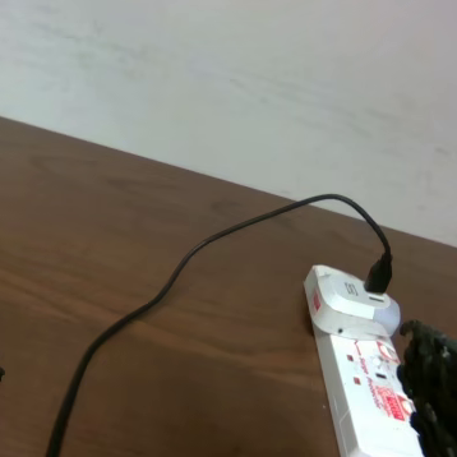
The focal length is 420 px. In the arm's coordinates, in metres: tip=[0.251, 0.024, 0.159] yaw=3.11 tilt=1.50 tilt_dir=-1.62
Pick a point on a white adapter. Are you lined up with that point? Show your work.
White adapter: pixel (355, 315)
Spot straight below the gripper: below the image
Offset right in the image: about 0.164 m
Offset up in the image: about 0.188 m
Image right, in the arm's axes = (cos(yaw), sin(yaw)) = (cos(3.11), sin(3.11)) = (-1.000, 0.032)
Image up, in the arm's axes = (-sin(yaw), cos(yaw)) = (-0.032, -1.000)
Move = offset right * image right + offset up * image up = 0.164 * (-1.000, 0.032) + 0.188 * (-0.032, -1.000) = (-0.170, -0.183) m
Goal = tip + move = (0.251, 0.024) + (-0.170, -0.183) = (0.081, -0.159) m
Length of the move = sqrt((-0.170)^2 + (-0.183)^2) = 0.250 m
Lined up (within 0.02 m)? 0.250 >= 0.02, so no
